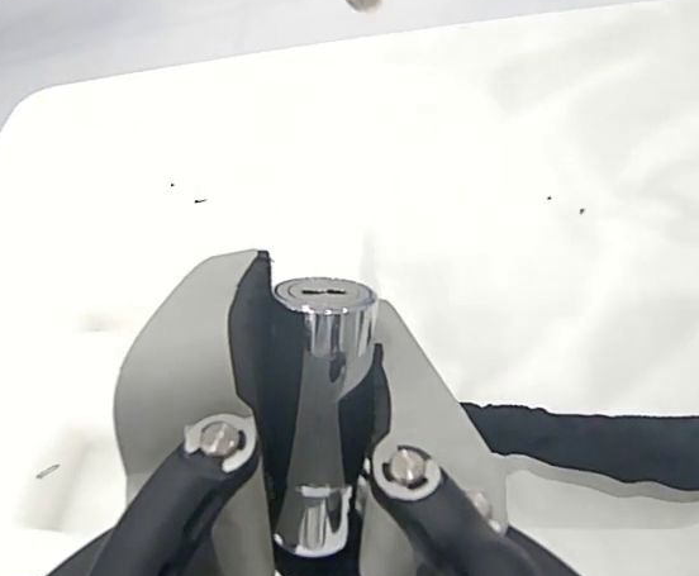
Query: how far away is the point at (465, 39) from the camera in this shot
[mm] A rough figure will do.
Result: approximately 484 mm
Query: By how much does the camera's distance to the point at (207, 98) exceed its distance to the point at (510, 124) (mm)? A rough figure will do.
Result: approximately 70 mm
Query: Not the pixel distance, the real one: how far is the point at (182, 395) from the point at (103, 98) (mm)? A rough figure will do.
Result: approximately 480 mm
